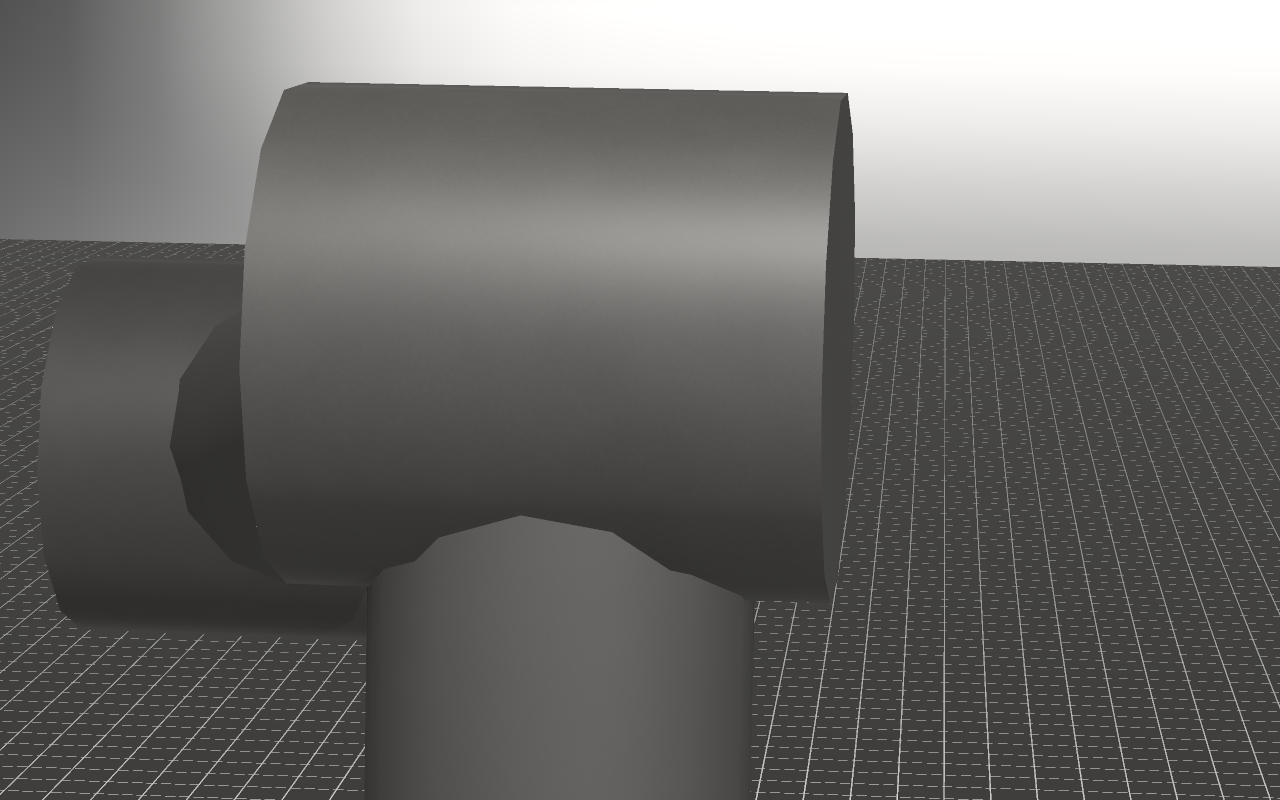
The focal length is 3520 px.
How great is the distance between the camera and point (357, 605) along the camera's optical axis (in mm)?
946

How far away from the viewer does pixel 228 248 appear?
4874 millimetres

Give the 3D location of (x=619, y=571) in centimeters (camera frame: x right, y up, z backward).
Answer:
(-0.4, -3.4, -69.2)

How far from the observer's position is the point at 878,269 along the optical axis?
4719mm

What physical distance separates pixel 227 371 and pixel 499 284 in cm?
20.7

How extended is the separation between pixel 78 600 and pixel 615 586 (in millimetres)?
303

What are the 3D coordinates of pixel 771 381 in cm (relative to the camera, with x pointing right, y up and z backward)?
(2.5, 0.4, -67.0)

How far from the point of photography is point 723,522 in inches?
26.98

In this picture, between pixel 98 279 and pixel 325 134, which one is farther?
pixel 98 279

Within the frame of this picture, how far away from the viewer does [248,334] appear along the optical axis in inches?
26.84

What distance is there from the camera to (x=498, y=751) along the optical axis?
0.696 metres

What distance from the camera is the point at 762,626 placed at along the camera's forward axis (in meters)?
2.482

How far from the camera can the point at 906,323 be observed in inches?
163.70

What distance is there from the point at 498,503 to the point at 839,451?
8.3 centimetres

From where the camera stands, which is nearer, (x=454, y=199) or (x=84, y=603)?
(x=454, y=199)

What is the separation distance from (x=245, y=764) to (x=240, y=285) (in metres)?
1.162

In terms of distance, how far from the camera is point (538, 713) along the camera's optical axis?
0.694 metres

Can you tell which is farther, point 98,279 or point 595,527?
point 98,279

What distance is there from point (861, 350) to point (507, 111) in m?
3.228

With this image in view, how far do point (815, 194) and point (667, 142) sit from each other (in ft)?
0.107

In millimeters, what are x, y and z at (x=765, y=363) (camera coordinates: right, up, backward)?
(24, 7, -670)
